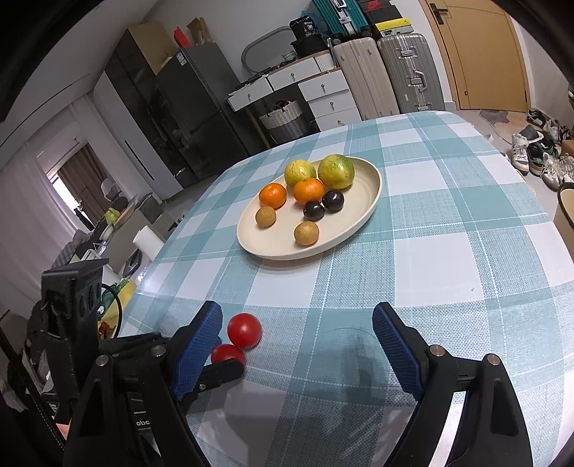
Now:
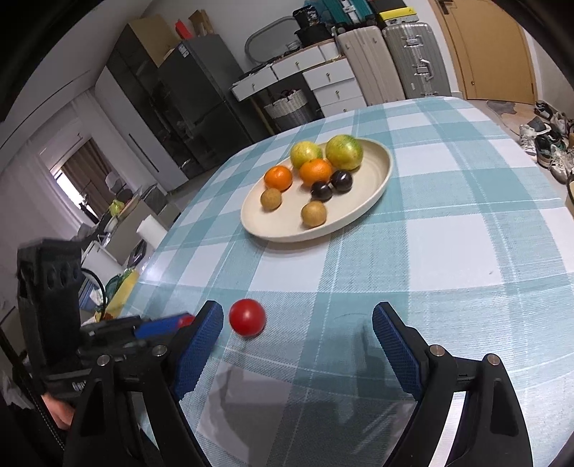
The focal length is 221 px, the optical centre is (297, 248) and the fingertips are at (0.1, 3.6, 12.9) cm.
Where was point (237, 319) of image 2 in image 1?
[235, 332]
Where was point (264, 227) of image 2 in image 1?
[259, 245]
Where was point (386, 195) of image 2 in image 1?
[376, 215]
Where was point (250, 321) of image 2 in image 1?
[247, 334]
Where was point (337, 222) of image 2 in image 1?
[329, 242]
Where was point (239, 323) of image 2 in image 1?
[236, 336]
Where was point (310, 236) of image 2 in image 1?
[303, 255]
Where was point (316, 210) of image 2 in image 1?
[308, 230]
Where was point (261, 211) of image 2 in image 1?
[257, 228]
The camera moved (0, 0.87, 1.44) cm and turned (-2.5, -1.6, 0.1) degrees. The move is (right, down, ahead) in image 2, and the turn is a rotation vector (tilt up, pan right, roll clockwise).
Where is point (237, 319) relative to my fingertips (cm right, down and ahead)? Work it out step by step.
Match in image 1: (235, 332)
Lens distortion: small
With the camera's turn undone = (235, 332) rotated by (2.5, 1.6, -0.1) degrees = (243, 321)
Disparity in x = 243 − 237 = 6 px, too small to triangulate
Depth by eye ≈ 17.0 cm
Right of the camera ≈ -4.9 cm
Down from the camera ≈ 5.8 cm
From the fingertips = (right, down, depth) − fingertips = (-4.9, 5.8, 17.0) − (0.1, 3.6, 12.9) = (-5.0, 2.2, 4.1) cm
If I closed now, would that point be between the fingertips? no
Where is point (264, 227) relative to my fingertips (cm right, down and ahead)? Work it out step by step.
Match in image 1: (259, 245)
Lens distortion: small
With the camera's turn undone = (259, 245) rotated by (2.5, 1.6, -0.1) degrees = (265, 235)
Disparity in y = 235 − 227 = 8 px, too small to triangulate
Depth by eye ≈ 27.4 cm
Right of the camera = (x − centre x) × depth / focal length = (264 − 297) × 27.4 / 221 = -4.1 cm
Down from the camera = (y − centre y) × depth / focal length = (227 − 248) × 27.4 / 221 = -2.6 cm
From the fingertips = (right, down, depth) − fingertips = (-4.1, -2.6, 27.4) − (0.1, 3.6, 12.9) = (-4.2, -6.2, 14.5) cm
If I closed now, would that point be between the fingertips? no
